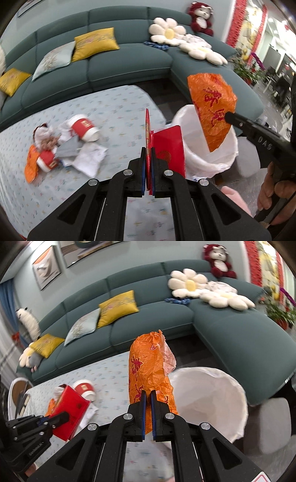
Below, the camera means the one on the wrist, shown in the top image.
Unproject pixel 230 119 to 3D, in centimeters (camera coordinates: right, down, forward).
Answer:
(13.1, -0.2, 15.0)

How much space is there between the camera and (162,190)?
64 millimetres

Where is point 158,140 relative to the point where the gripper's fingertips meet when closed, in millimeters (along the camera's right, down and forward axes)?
(12, -11, 4)

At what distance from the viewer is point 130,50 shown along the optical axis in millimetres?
831

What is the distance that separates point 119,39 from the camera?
3.225 ft

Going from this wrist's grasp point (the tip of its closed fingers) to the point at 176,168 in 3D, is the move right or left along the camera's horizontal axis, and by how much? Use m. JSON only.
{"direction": "right", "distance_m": 0.029}

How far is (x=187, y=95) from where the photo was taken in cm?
83.9

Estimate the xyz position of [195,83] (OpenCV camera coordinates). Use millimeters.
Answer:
(90, -70, 195)

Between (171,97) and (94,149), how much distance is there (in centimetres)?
98.0

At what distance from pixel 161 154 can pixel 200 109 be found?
118 mm

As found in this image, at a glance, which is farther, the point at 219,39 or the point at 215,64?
the point at 219,39

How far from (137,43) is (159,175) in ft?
4.09

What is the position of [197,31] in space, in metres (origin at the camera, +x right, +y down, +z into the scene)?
(0.736, -1.334, 1.203)

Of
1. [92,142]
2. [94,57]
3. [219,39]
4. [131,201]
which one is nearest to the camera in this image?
[131,201]

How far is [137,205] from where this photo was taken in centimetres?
21.7

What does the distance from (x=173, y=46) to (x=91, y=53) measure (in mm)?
851

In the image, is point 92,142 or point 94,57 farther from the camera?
point 94,57

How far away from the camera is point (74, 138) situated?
25.6cm

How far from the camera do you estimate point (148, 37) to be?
107.9 cm

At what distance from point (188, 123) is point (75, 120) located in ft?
1.37

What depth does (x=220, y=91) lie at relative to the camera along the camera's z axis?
164 mm

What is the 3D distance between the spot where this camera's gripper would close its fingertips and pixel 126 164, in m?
0.18

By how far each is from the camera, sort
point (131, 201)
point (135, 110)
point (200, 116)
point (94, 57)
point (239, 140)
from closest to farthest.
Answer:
point (200, 116), point (131, 201), point (135, 110), point (239, 140), point (94, 57)

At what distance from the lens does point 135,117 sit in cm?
37.9

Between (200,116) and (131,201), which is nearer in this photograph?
(200,116)

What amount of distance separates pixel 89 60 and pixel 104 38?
25.7 centimetres

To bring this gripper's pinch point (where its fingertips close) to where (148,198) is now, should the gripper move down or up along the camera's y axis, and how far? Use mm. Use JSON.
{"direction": "down", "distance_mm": 156}
